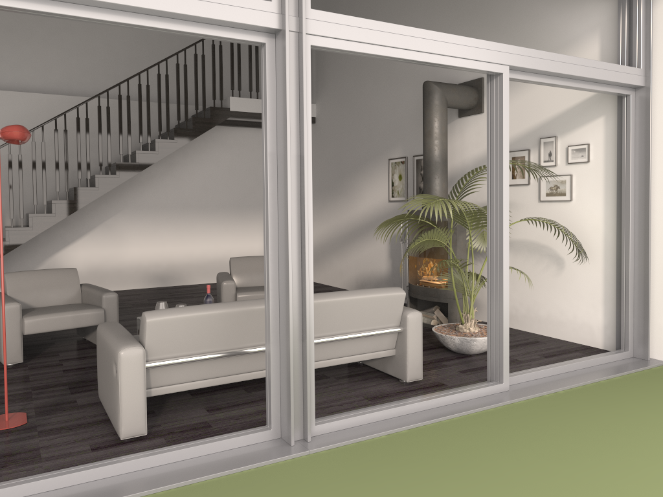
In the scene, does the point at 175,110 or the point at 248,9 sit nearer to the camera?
the point at 248,9

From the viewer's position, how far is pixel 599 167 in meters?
5.06

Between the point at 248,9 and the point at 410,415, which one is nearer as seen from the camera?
the point at 248,9

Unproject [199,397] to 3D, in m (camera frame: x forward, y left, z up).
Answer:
(3.90, 0.90, -1.17)

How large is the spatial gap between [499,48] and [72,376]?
12.9 ft

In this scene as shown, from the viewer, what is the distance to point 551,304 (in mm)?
5547

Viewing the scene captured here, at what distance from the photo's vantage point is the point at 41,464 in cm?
291

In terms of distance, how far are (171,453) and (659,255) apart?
3961 millimetres

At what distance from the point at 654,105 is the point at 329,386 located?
11.2ft

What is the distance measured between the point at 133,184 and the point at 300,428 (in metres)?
6.94

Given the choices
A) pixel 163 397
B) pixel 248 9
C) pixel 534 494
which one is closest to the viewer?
pixel 534 494

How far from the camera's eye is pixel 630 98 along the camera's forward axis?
4635 millimetres

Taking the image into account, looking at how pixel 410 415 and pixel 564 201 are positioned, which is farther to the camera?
pixel 564 201

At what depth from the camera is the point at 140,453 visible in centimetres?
285

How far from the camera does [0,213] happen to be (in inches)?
135

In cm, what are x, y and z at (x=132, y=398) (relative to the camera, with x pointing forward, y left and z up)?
(314, 109, -94)

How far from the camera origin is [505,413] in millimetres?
3550

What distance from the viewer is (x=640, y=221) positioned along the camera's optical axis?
4651 millimetres

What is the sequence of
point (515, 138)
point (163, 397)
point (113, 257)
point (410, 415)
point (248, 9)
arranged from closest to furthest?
1. point (248, 9)
2. point (410, 415)
3. point (163, 397)
4. point (515, 138)
5. point (113, 257)

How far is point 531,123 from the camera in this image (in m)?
5.70

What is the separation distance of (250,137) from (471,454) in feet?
26.0

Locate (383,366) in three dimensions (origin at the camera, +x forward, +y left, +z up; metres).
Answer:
(4.33, -0.39, -1.06)

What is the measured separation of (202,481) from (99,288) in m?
3.17
